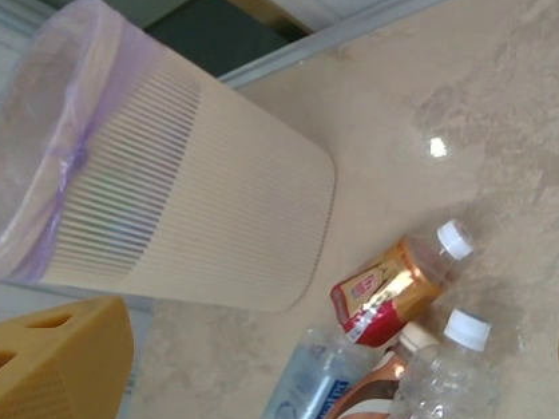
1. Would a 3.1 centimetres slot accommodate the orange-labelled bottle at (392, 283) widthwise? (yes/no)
No.
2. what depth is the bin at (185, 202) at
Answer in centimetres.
44.9 centimetres.
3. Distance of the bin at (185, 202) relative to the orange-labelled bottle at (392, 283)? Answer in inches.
7.4 inches.
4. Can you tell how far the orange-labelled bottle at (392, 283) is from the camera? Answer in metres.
0.428 metres.
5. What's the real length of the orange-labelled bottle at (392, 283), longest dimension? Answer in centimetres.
13.1 centimetres.
